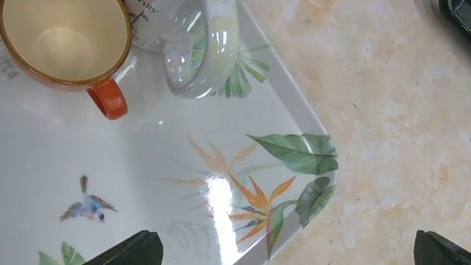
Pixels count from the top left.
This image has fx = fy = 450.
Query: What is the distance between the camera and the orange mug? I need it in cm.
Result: 26.9
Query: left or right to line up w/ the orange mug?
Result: left
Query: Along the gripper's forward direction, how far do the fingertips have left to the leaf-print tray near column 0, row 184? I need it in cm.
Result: 8.8
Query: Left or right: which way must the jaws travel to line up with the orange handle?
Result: left
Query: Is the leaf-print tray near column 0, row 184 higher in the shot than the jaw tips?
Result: yes
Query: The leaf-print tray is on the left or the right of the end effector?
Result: left
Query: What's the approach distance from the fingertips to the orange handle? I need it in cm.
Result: 11.6
